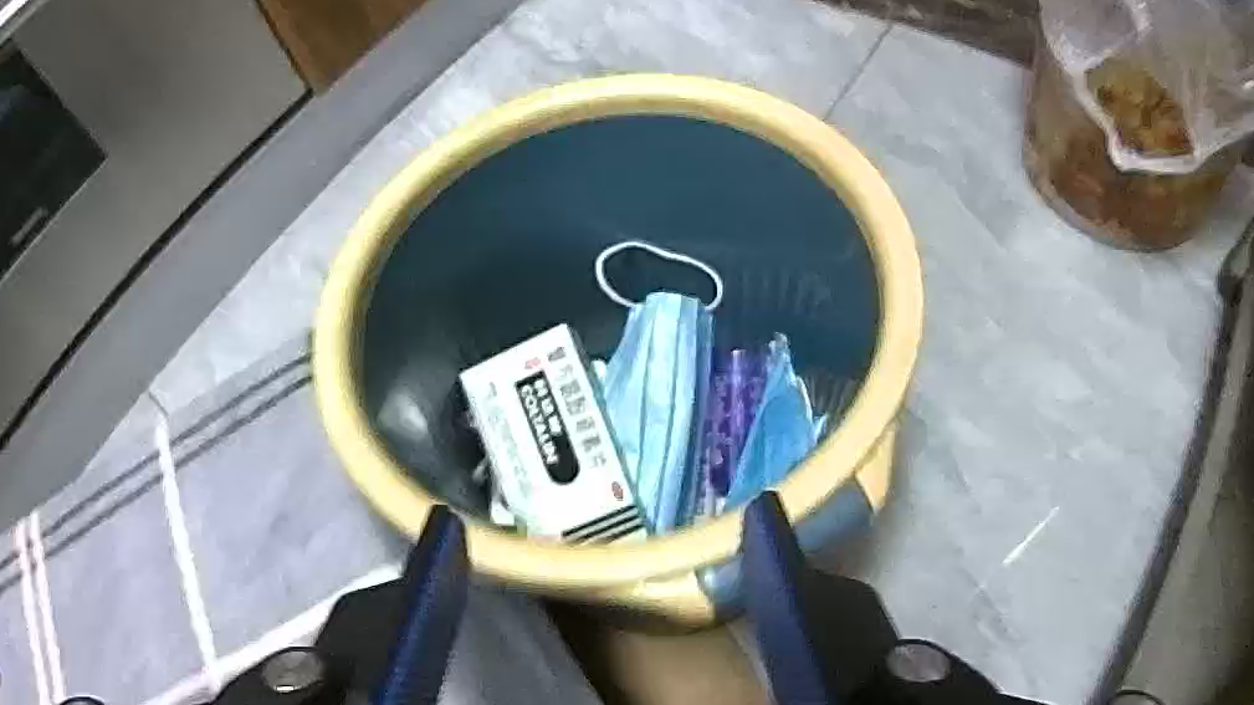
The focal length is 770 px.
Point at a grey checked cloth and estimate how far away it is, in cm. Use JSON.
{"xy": [210, 570], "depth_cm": 31.8}
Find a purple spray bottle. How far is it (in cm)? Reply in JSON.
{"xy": [726, 408], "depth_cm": 43.5}
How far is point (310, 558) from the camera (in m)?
0.312
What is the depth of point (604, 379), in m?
0.433
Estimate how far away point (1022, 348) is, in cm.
53.5
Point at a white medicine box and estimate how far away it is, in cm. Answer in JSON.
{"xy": [552, 433], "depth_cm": 41.1}
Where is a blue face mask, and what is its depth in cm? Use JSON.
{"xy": [664, 383], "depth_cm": 41.9}
